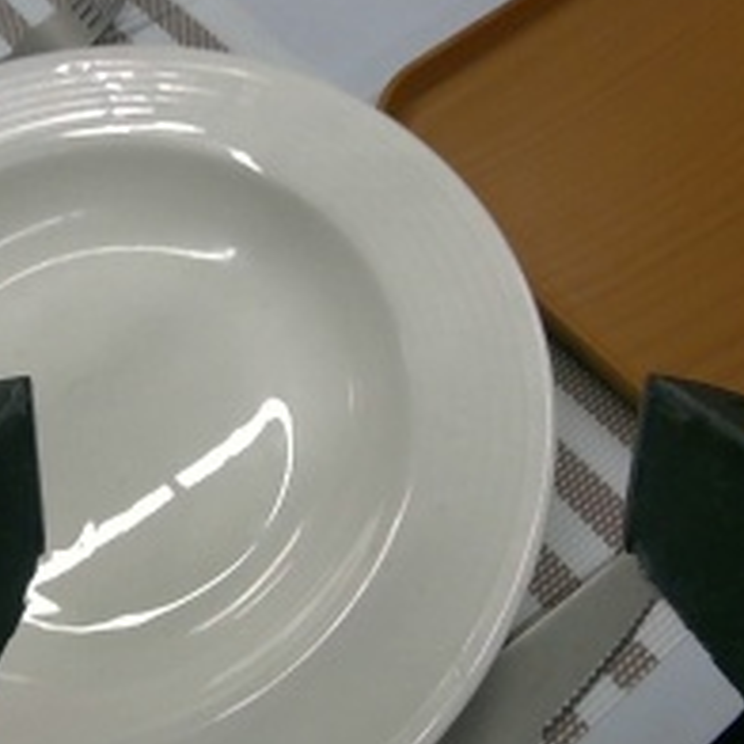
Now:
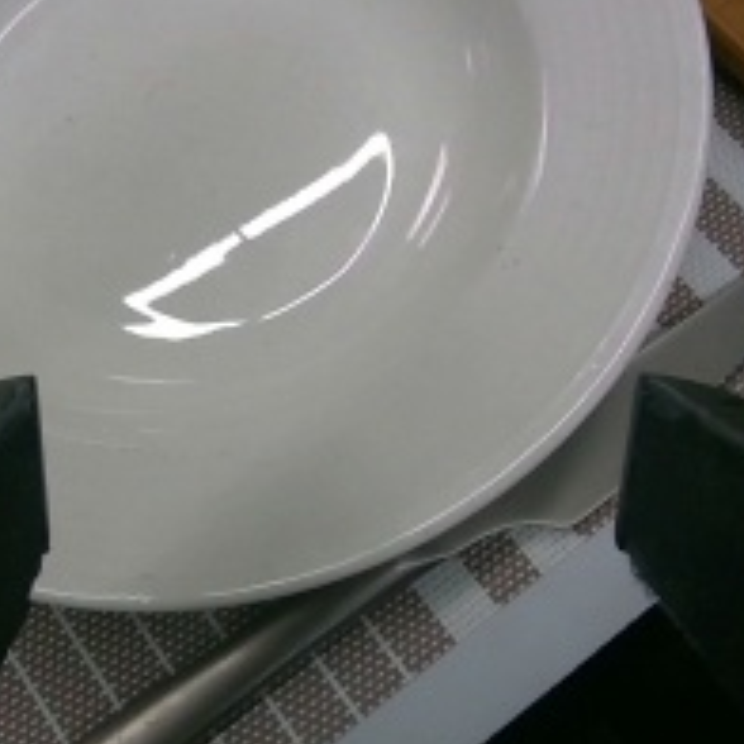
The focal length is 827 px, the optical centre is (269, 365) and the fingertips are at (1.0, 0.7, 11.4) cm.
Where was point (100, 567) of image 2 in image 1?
out of view
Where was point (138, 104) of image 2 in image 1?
[59, 395]
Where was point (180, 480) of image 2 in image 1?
out of view
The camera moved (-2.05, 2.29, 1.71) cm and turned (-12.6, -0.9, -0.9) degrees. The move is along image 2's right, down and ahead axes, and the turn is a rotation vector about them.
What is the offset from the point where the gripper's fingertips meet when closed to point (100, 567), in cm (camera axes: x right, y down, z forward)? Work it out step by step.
Same point in image 1: out of view, so can't triangulate
Depth by eye ~ 14.2 cm
Right of the camera = (x - centre x) * depth / focal length = (100 - 269) * 14.2 / 827 = -2.9 cm
Down from the camera = (y - centre y) * depth / focal length = (567 - 365) * 14.2 / 827 = 3.5 cm
From the fingertips = (right, down, depth) - fingertips = (-2.9, 3.5, 14.2) - (1.0, 0.7, 11.4) = (-3.9, 2.8, 2.8) cm
Between the fingers? no
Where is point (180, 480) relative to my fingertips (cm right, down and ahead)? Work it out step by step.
Same point in image 1: out of view, so can't triangulate
Depth by eye ~ 15.2 cm
Right of the camera = (x - centre x) * depth / focal length = (180 - 269) * 15.2 / 827 = -1.6 cm
Down from the camera = (y - centre y) * depth / focal length = (480 - 365) * 15.2 / 827 = 2.1 cm
From the fingertips = (right, down, depth) - fingertips = (-1.6, 2.1, 15.2) - (1.0, 0.7, 11.4) = (-2.6, 1.4, 3.8) cm
Between the fingers? no
